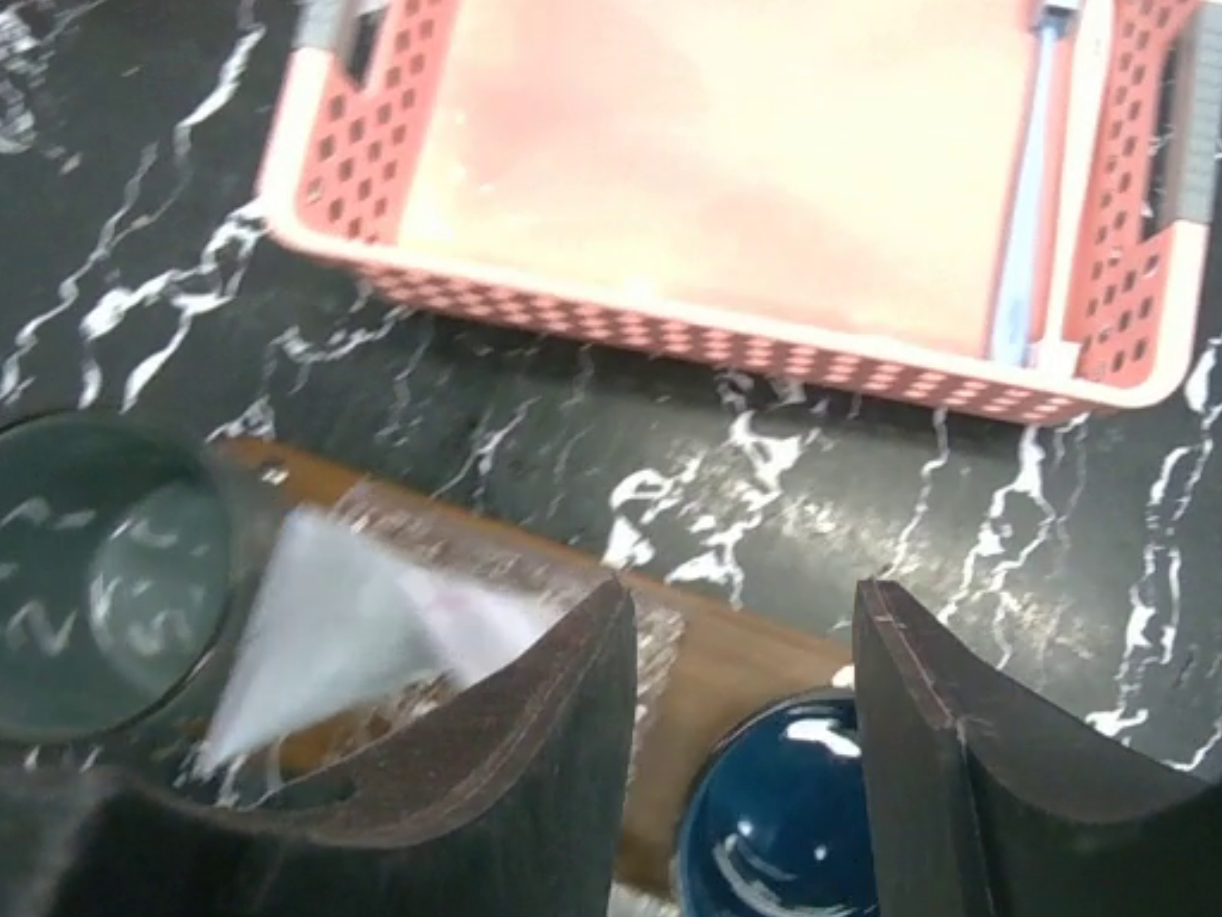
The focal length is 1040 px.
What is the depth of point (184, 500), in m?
0.350
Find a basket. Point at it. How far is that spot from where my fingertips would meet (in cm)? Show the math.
Where the fingertips would meet: at (703, 592), depth ≈ 14.9 cm
Basket: at (748, 340), depth ≈ 34.4 cm
Forward = object depth − fingertip depth = 34.4 − 14.9 = 19.5 cm
Right of the fingertips ≈ 0.4 cm
Down from the fingertips ≈ -6.0 cm
Total distance = √(forward² + right² + down²) = √(19.5² + 0.4² + (-6.0)²) = 20.4 cm
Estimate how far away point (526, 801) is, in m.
0.077
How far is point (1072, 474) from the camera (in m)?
0.404
